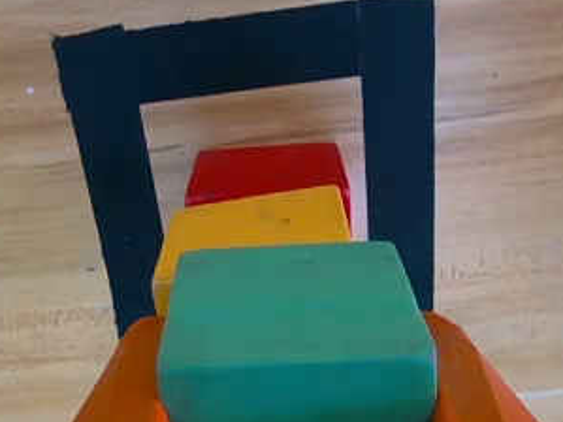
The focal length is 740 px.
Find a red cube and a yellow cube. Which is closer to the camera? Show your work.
Red cube: at (251, 170), depth: about 19.8 cm
Yellow cube: at (296, 217), depth: about 16.4 cm
Compare the depths: 16.4 < 19.8
Closer: yellow cube
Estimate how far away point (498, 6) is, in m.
0.19
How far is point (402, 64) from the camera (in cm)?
20.2
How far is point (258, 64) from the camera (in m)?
0.20
